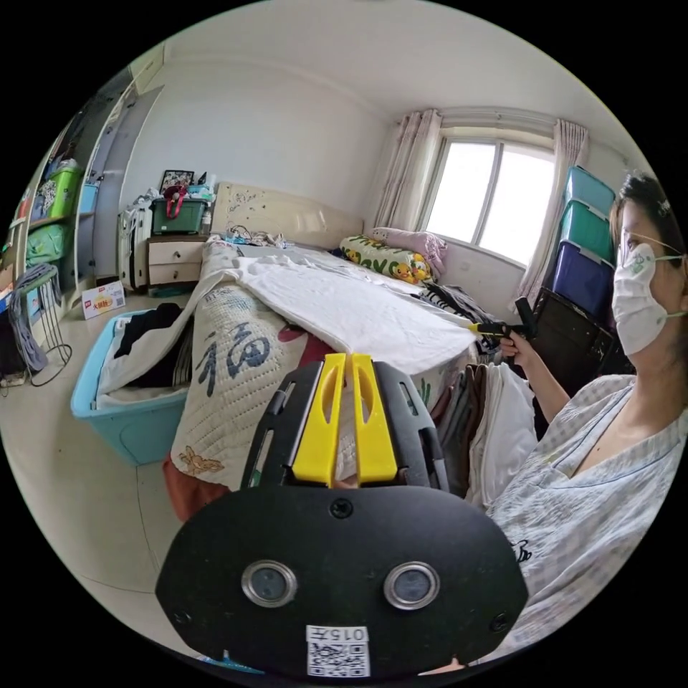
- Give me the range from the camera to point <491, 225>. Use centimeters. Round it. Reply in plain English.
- From where the picture was taken, point <491, 225> is about 212 centimeters away.
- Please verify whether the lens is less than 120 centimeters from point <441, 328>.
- yes
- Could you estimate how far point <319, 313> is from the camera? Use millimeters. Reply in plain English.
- The estimated depth of point <319, 313> from the camera is 463 millimeters.
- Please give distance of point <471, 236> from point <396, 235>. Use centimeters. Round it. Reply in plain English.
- distance from point <471, 236> to point <396, 235> is roughly 121 centimeters
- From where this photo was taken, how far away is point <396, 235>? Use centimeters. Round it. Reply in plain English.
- In this image, the depth of point <396, 235> is roughly 250 centimeters.
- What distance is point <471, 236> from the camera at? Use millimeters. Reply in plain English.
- The distance between the lens and point <471, 236> is 2404 millimeters.
